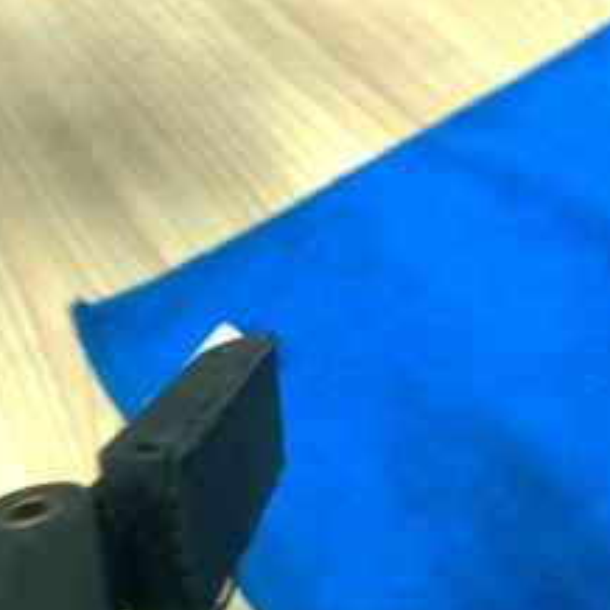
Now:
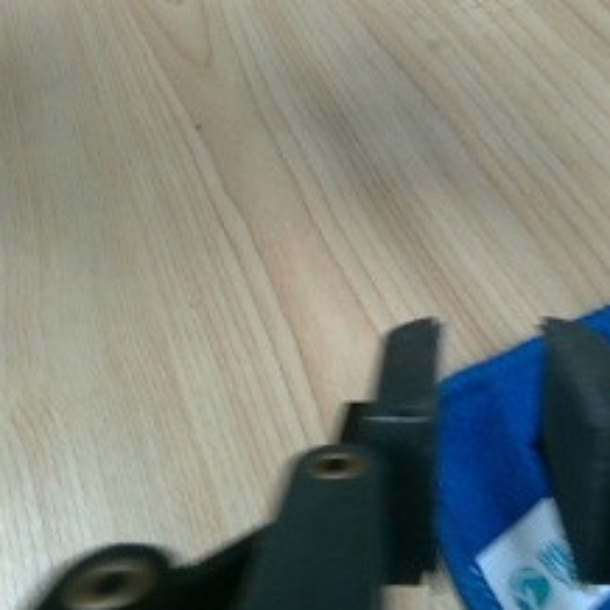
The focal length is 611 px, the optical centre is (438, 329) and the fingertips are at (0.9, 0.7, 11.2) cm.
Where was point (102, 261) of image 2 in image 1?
out of view
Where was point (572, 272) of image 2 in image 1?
[234, 209]
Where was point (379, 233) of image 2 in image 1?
[89, 204]
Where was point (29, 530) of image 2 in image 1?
out of view
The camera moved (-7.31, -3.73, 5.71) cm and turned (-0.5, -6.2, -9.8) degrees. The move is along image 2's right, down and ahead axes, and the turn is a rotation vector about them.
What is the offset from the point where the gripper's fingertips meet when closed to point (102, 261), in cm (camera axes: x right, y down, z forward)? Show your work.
In image 1: out of view, so can't triangulate
Estimated depth ≈ 16.4 cm
Right of the camera = (x − centre x) × depth ÷ focal length = (102 − 438) × 16.4 ÷ 611 = -9.0 cm
Down from the camera = (y − centre y) × depth ÷ focal length = (261 − 329) × 16.4 ÷ 611 = -1.8 cm
Offset = (right, down, depth) − fingertips = (-9.0, -1.8, 16.4) − (0.9, 0.7, 11.2) = (-9.9, -2.5, 5.2) cm
Between the fingers? no
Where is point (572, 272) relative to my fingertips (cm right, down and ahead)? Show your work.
In image 1: (234, 209)
Lens distortion: small
With the camera's turn undone = (234, 209) rotated by (0.5, 6.2, 9.8) degrees = (328, 180)
Parallax in x = 328 − 572 = -244 px
Pixels from centre = 328 − 438 = -110 px
Depth = (focal length × move right − pixels from centre × move ahead) ÷ parallax = (611 × (-7.31) − (-110) × 5.71) ÷ (-244) = (-4466.41 − (-628.1)) ÷ (-244) = -3838.31 ÷ (-244) = 15.7 cm
Right of the camera = (x − centre x) × depth ÷ focal length = (572 − 438) × 15.7 ÷ 611 = 3.4 cm
Down from the camera = (y − centre y) × depth ÷ focal length = (272 − 329) × 15.7 ÷ 611 = -1.5 cm
Offset = (right, down, depth) − fingertips = (3.4, -1.5, 15.7) − (0.9, 0.7, 11.2) = (2.5, -2.2, 4.5) cm
Between the fingers? no
